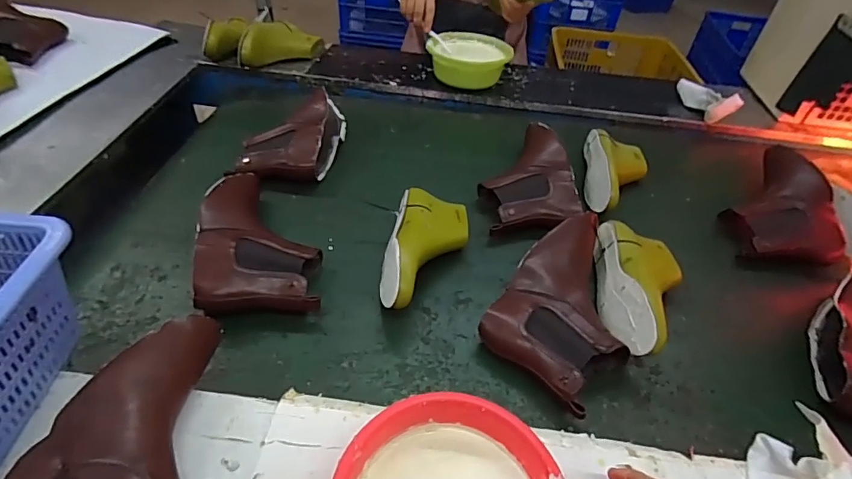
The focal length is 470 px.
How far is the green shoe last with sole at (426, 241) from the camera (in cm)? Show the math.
Edge pixels: (426, 190), (386, 308)
Real span ≈ 17.8 cm
Span in pixels = √((426 - 386)² + (308 - 190)²) = 125 px
Depth = focal length × real span / span in pixels = 470 × 17.8 / 125 = 66.9 cm
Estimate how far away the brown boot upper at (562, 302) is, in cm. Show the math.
Edge pixels: (596, 215), (498, 355)
Real span ≈ 22.4 cm
Span in pixels = √((596 - 498)² + (355 - 215)²) = 171 px
Depth = focal length × real span / span in pixels = 470 × 22.4 / 171 = 61.6 cm
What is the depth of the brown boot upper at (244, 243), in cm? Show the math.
Edge pixels: (251, 173), (251, 310)
Real span ≈ 19.5 cm
Span in pixels = 310 - 173 = 137 px
Depth = focal length × real span / span in pixels = 470 × 19.5 / 137 = 66.9 cm
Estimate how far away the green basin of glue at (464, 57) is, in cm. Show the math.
Edge pixels: (428, 52), (513, 52)
Real span ≈ 19.6 cm
Span in pixels = 513 - 428 = 85 px
Depth = focal length × real span / span in pixels = 470 × 19.6 / 85 = 108.4 cm
